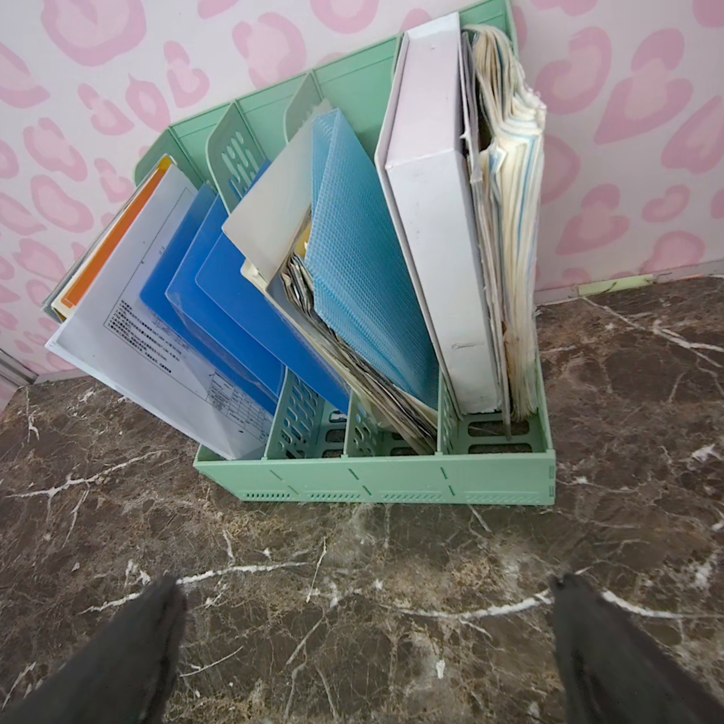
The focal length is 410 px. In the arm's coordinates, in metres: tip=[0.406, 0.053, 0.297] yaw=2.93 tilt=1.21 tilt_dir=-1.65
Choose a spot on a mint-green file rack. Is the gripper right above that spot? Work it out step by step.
Mint-green file rack: at (373, 486)
Where the gripper would land: (493, 705)
Offset right in the picture ≈ -0.075 m
Offset up in the picture ≈ 0.148 m
Picture right, in the arm's axes = (cos(yaw), sin(yaw)) = (cos(2.93), sin(2.93)) = (-0.978, 0.210)
Picture up, in the arm's axes = (-sin(yaw), cos(yaw)) = (-0.210, -0.978)
Move = offset right × picture right + offset up × picture up = -0.075 × (-0.978, 0.210) + 0.148 × (-0.210, -0.978) = (0.042, -0.160) m
Goal = tip + move = (0.406, 0.053) + (0.042, -0.160) = (0.448, -0.107) m
Length of the move = √(0.042² + (-0.160)²) = 0.165 m
Lined up (within 0.02 m)? 0.165 ≥ 0.02, so no
